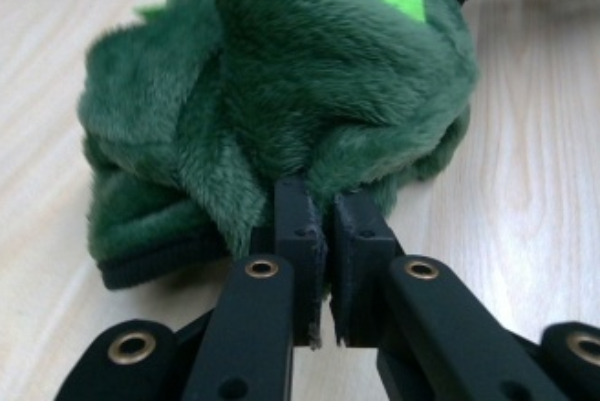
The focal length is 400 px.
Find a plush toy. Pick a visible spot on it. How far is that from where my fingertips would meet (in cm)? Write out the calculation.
Where the fingertips would meet: at (315, 207), depth: about 11.4 cm
Plush toy: at (293, 70), depth: about 9.5 cm
Forward = object depth - fingertip depth = 9.5 - 11.4 = -1.9 cm
Right of the fingertips: about -0.7 cm
Down from the fingertips: about -3.4 cm
Distance = sqrt(forward^2 + right^2 + down^2) = sqrt((-1.9)^2 + (-0.7)^2 + (-3.4)^2) = 4.0 cm
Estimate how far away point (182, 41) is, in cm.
10.8
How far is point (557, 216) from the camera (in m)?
0.157
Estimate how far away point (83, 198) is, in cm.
17.2
